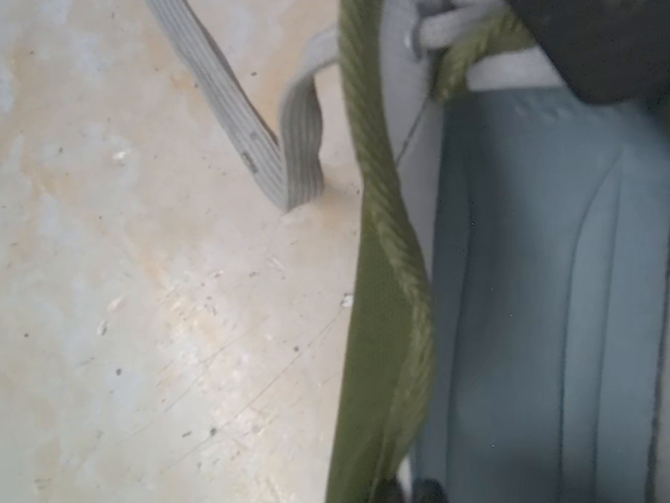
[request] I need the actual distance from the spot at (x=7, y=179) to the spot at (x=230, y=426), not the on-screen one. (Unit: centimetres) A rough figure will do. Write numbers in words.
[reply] Eleven centimetres
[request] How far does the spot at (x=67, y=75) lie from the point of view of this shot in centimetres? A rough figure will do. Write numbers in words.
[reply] Eighteen centimetres
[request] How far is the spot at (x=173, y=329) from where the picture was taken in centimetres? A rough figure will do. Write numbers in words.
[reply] Sixteen centimetres
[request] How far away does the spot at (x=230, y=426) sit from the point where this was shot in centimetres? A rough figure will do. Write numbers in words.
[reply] Sixteen centimetres
